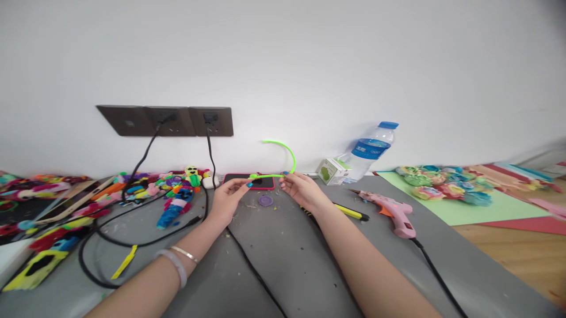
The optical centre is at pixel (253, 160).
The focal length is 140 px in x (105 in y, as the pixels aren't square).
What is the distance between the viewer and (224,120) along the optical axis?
0.298 meters

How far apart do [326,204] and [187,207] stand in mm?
306

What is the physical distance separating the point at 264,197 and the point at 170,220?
21.4 cm

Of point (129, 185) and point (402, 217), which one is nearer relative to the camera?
point (402, 217)

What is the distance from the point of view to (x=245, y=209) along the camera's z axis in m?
0.328

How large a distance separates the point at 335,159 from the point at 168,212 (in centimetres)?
45.5

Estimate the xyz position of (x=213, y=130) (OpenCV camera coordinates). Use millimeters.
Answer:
(-90, -89, 313)

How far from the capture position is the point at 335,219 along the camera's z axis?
24.3cm

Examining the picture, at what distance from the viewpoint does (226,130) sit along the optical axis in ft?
1.032

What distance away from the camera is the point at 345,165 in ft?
1.195

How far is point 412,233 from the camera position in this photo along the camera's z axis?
261mm

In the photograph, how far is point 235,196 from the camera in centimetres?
28.0

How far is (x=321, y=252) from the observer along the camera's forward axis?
0.824 feet

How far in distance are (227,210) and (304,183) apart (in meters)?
0.171

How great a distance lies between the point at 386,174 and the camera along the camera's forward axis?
1.490 feet

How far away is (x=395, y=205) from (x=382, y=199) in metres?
0.026

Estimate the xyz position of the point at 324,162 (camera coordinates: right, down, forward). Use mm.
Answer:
(208, 11, 401)

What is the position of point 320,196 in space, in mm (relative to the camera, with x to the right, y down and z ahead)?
(131, 94, 269)

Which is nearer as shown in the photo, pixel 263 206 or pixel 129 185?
pixel 263 206

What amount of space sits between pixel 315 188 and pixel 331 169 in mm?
130
